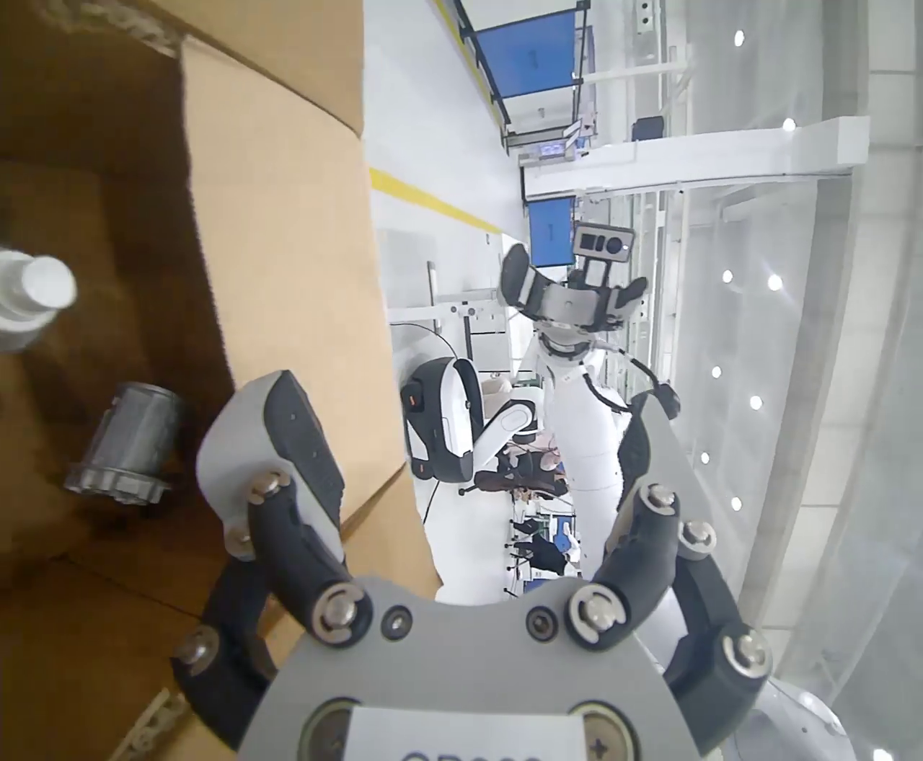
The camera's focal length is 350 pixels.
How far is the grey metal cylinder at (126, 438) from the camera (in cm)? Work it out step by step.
Real size ≈ 6.7 cm
Opposite edges: (113, 498), (140, 382)
Size in the image = √((140 − 113)² + (498 − 382)²) = 119 px
Distance = focal length × real size ÷ size in the image = 350 × 6.7 ÷ 119 = 19.7 cm
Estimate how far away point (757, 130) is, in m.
5.12
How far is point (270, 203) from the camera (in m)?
0.15
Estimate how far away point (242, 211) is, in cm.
13.8
